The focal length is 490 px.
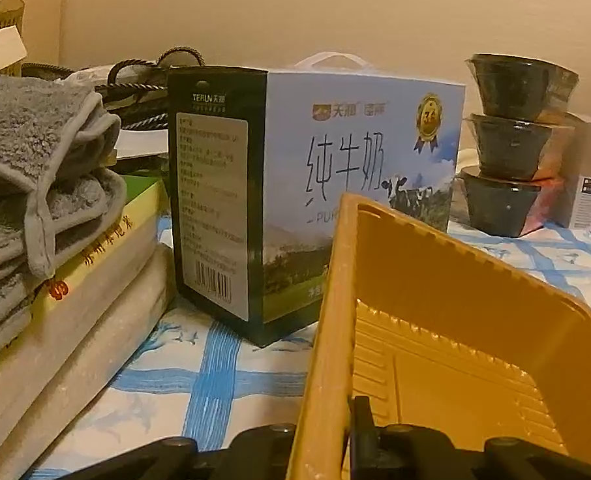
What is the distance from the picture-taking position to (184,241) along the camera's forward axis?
40.8 centimetres

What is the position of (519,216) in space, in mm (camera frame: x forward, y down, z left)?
(637, -38, -316)

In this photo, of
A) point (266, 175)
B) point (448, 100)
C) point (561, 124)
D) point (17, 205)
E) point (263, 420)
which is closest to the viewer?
point (17, 205)

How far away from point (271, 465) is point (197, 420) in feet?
0.72

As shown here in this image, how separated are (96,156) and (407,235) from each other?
0.732 ft

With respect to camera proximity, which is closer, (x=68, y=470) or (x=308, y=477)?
(x=308, y=477)

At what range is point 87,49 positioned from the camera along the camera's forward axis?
1.21 m

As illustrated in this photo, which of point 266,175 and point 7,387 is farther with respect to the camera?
point 266,175

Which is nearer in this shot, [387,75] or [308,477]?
[308,477]

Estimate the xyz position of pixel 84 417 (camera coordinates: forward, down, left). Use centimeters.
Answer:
(28.0, 11.1, 14.0)

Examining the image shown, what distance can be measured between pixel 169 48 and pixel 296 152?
1045 mm

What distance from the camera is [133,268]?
0.35 m

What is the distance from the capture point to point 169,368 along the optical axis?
0.34m

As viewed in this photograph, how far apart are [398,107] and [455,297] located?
0.17 m

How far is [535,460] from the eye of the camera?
77mm

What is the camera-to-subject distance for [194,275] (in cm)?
40.9

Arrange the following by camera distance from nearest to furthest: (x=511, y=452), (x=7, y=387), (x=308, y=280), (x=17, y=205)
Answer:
(x=511, y=452) < (x=7, y=387) < (x=17, y=205) < (x=308, y=280)

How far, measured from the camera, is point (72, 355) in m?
0.27

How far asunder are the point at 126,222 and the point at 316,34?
40.09 inches

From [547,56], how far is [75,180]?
1.31 meters

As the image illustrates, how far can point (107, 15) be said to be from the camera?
3.867 ft

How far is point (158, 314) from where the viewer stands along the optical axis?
0.39m

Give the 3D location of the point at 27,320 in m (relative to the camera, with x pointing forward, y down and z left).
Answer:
(0.208, 0.036, 0.131)
